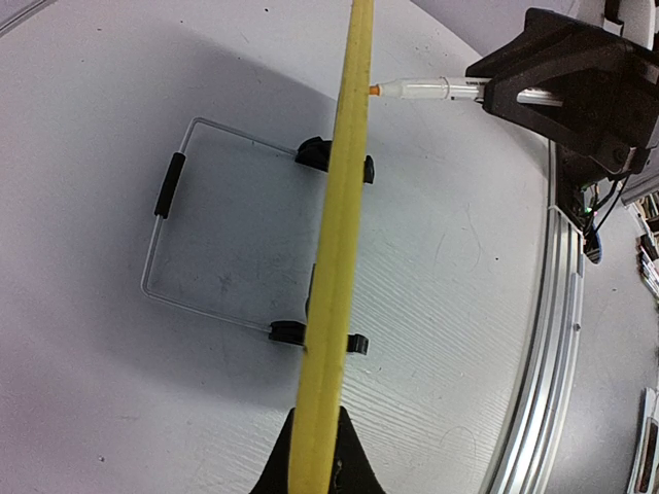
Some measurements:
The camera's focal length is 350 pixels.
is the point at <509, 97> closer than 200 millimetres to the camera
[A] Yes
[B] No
A
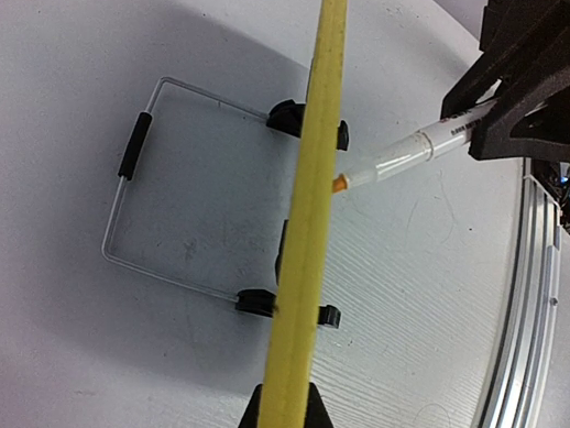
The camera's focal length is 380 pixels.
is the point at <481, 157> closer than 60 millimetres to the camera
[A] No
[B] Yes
A
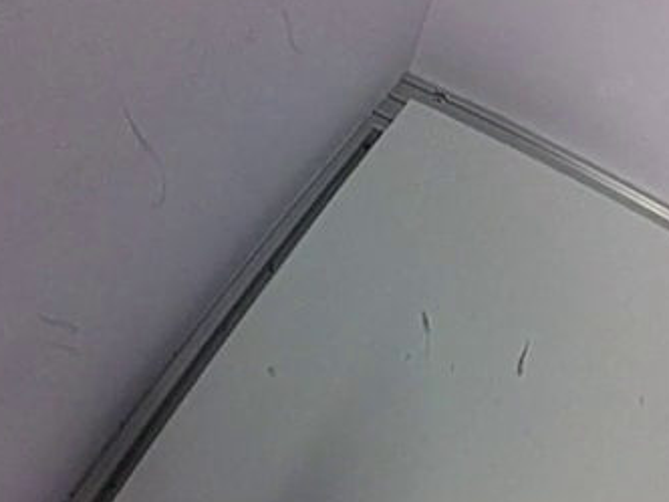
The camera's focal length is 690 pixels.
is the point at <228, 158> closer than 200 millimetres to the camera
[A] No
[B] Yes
A
